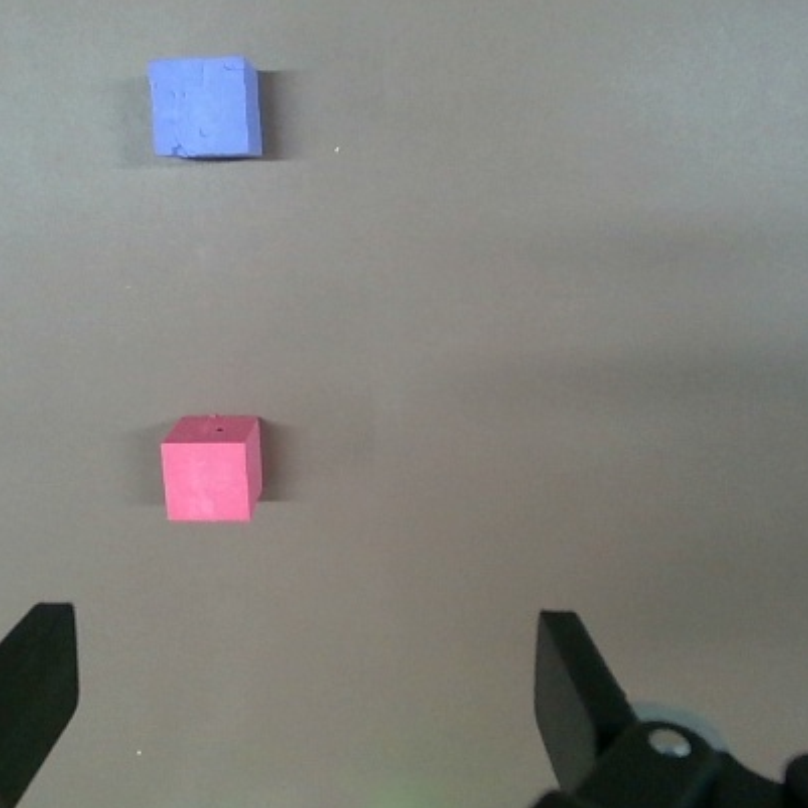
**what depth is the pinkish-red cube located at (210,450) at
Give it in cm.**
54.1 centimeters, roughly.

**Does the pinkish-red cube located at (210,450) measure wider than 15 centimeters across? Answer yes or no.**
No

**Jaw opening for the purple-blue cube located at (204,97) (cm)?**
Looks like 6.6 centimeters.

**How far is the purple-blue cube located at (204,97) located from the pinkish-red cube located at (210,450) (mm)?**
About 233 millimeters apart.

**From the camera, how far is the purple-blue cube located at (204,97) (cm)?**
48.8 centimeters or so.

